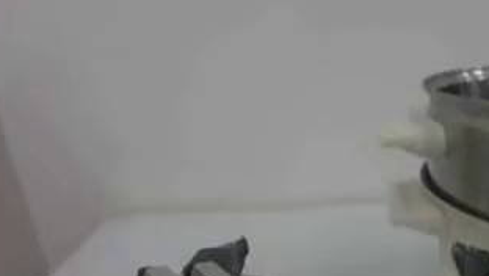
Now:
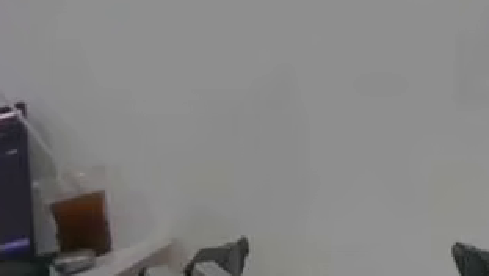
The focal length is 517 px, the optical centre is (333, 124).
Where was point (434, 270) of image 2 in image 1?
[252, 160]
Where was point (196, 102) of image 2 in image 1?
out of view
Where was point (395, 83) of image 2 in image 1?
out of view
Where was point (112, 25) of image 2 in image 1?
out of view
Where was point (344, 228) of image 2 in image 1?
[169, 106]
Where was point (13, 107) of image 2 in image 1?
out of view
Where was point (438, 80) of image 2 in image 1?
out of view
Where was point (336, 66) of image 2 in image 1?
out of view
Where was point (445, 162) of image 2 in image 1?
[280, 57]
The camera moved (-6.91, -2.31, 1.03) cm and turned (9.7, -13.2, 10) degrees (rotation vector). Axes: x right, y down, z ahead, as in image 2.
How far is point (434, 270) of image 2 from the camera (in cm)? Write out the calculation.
Match in image 1: (252, 160)
Lens distortion: small
Without the rotation = (252, 160) rotated by (-9.7, 13.2, -10) degrees = (386, 253)
Shift in x = 386 - 434 = -48 px
Pixels from centre = 386 - 333 = 53 px
Depth = (focal length · move right - pixels from centre · move ahead) / shift = (517 · (-6.91) - 53 · 1.03) / (-48) = (-3572.47 - 54.59) / (-48) = -3627.06 / (-48) = 75.6 cm
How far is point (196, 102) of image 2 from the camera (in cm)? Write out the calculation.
Match in image 1: out of view, so can't triangulate
Depth by eye ≈ 81.4 cm
